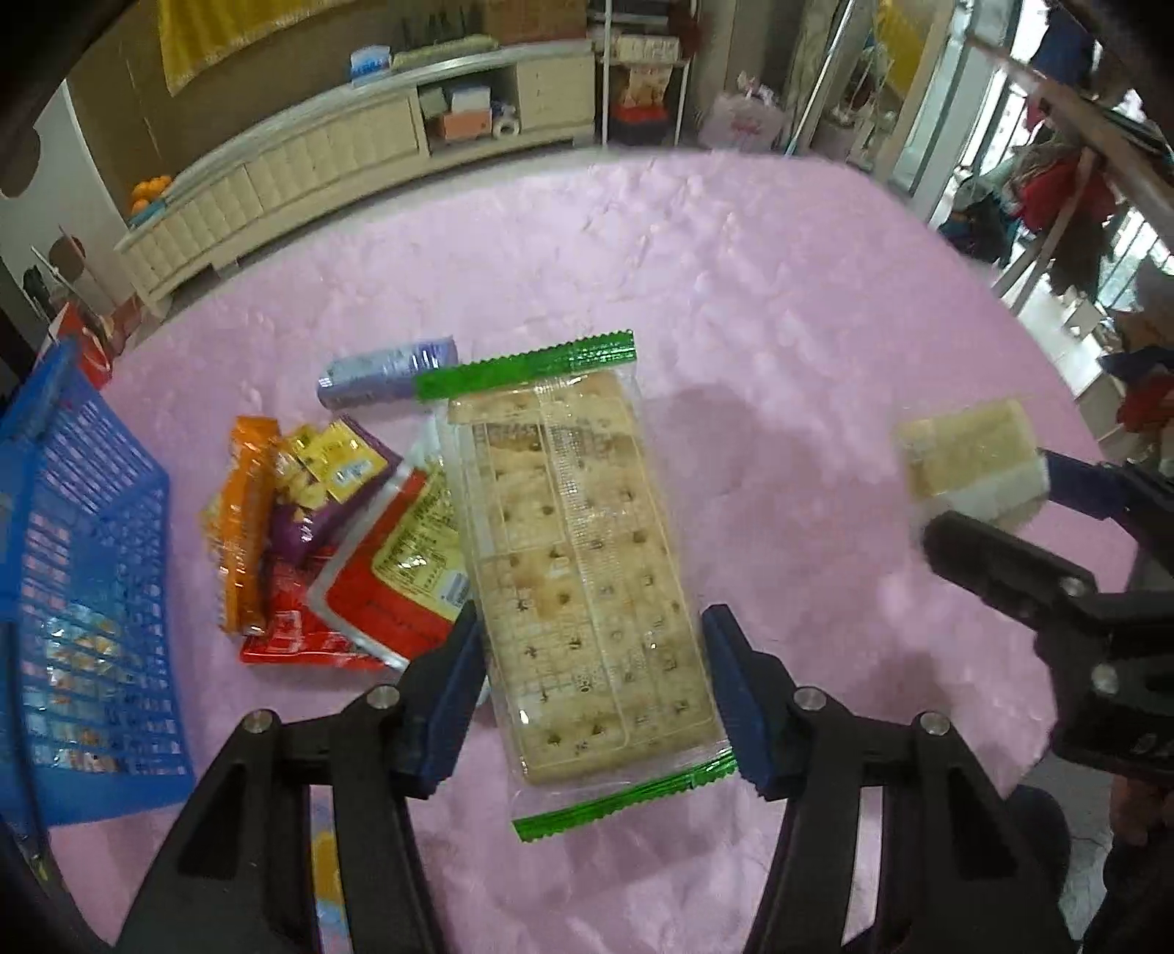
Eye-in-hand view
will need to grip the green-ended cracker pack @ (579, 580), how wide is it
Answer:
47 mm.
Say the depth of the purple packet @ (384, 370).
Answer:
198 mm.
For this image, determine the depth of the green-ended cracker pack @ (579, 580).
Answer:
98 mm.
